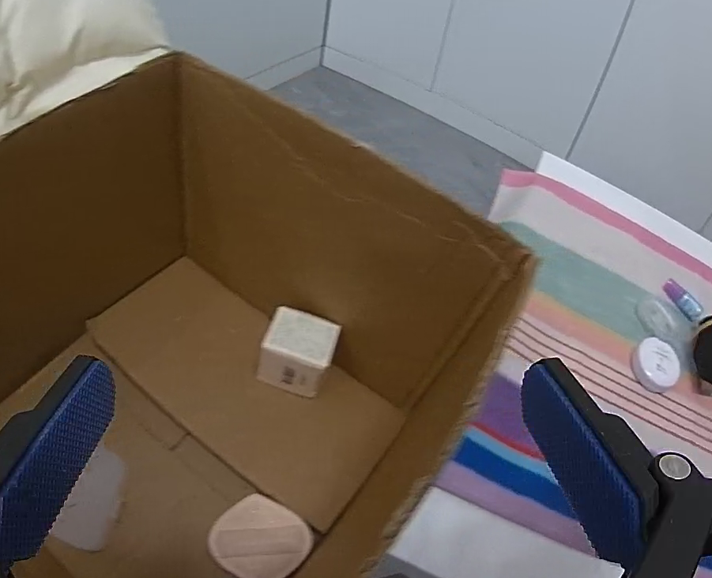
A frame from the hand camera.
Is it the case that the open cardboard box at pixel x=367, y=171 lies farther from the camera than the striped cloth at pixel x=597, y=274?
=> No.
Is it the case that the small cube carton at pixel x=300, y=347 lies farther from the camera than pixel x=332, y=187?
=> Yes.
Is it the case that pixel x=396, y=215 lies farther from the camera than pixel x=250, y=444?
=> No.
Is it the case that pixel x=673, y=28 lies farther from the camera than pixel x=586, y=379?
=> Yes.
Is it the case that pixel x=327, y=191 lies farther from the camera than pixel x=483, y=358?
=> Yes.
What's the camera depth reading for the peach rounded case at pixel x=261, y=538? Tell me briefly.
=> Roughly 30.1 cm.
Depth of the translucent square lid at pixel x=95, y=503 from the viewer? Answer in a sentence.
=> Its depth is about 29.7 cm.
